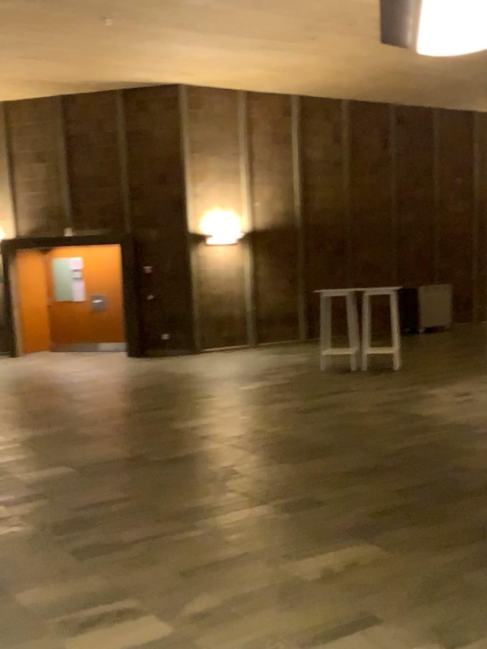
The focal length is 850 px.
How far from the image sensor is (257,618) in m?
3.63

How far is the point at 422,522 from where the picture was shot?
4.82 meters

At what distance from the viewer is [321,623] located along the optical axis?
3557 mm

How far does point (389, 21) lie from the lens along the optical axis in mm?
2106

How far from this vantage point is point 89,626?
365 cm

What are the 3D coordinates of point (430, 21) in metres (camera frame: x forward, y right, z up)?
(2.07, 0.45, 0.72)

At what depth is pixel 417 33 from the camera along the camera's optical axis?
2124 millimetres

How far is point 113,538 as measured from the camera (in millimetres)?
4802

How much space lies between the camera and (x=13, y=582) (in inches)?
166

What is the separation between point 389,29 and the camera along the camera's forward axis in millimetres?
2134
